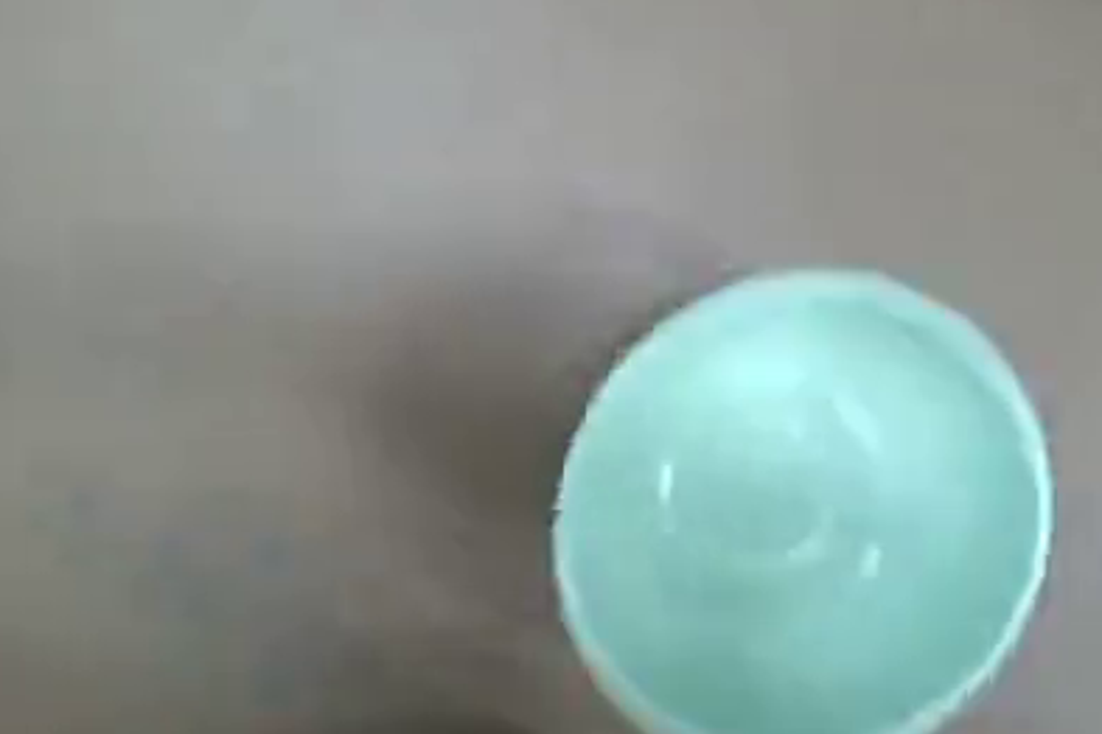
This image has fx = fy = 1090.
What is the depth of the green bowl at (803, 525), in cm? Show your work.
Actual span ≈ 12.2 cm
Edges: (556, 523), (1050, 523)
Span in pixels = 1050 - 556 = 494 px
Depth = focal length · actual span / span in pixels = 1090 · 12.2 / 494 = 26.9 cm
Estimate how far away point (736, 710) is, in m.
0.286
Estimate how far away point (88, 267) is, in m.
0.285
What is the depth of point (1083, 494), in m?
0.315
